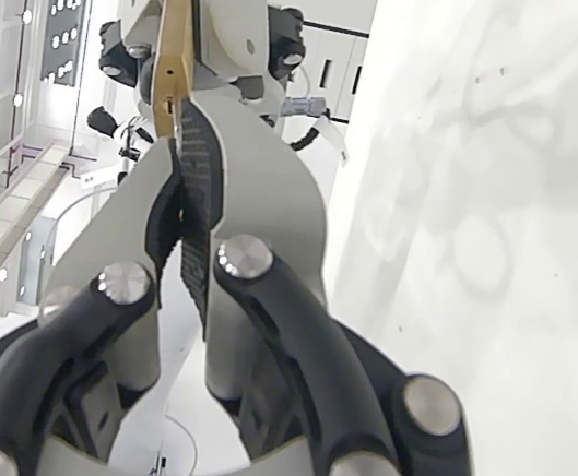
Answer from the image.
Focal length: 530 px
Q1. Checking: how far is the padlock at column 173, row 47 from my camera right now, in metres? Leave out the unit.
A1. 0.140

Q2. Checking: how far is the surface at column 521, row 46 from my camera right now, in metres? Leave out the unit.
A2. 0.295

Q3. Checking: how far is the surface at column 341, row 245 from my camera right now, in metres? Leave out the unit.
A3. 0.531

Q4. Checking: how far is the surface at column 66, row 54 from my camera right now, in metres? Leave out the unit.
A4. 5.587

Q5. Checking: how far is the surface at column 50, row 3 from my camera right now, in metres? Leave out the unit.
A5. 5.380

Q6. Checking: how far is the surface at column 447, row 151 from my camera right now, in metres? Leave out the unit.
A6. 0.360

